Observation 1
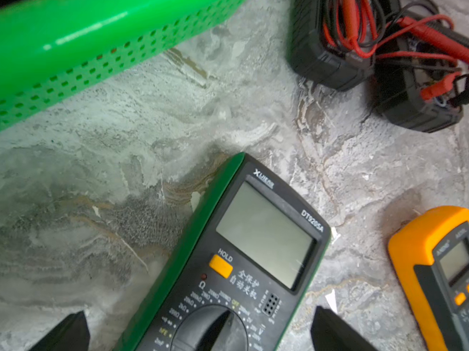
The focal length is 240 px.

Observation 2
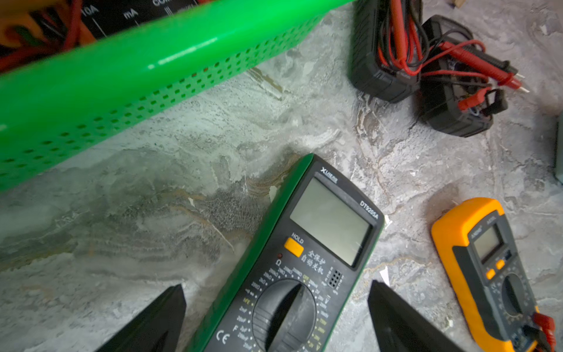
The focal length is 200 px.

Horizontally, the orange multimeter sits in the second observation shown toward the right.
